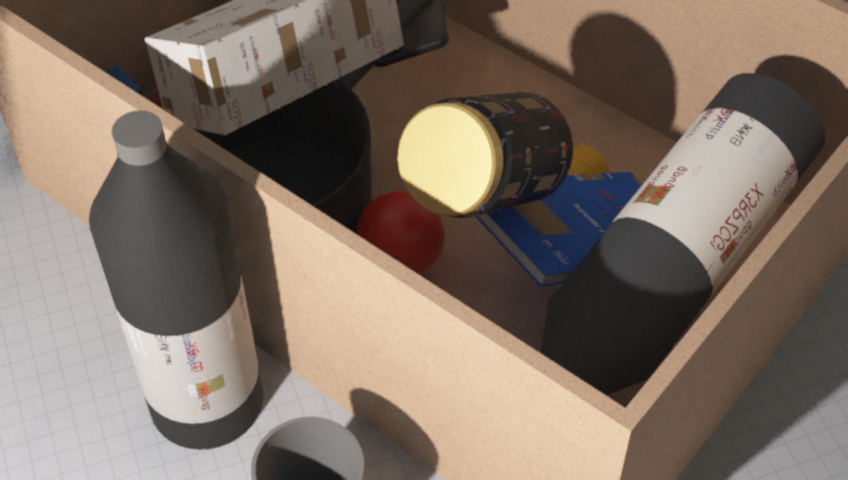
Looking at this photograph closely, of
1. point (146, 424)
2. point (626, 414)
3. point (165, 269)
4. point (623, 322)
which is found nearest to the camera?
point (626, 414)

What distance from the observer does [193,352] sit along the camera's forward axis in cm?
91.9

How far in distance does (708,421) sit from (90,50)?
594 millimetres

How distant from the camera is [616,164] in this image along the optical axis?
119.0 centimetres

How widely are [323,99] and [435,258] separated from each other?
17.7 centimetres

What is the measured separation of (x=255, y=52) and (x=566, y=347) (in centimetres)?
32.1

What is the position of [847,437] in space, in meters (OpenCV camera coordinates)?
(0.321, 0.150, 1.027)

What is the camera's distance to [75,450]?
102.4 cm

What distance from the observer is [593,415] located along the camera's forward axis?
797 mm

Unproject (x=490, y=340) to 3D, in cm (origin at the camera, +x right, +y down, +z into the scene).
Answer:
(4.0, 6.1, 82.0)

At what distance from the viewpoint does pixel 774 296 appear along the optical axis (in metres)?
0.944

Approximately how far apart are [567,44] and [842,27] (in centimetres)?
28.1

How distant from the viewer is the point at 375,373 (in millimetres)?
964

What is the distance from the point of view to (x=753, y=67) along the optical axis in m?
1.086

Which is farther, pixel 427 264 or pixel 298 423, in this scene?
pixel 427 264

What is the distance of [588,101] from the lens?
1236 millimetres

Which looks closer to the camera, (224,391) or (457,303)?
(457,303)
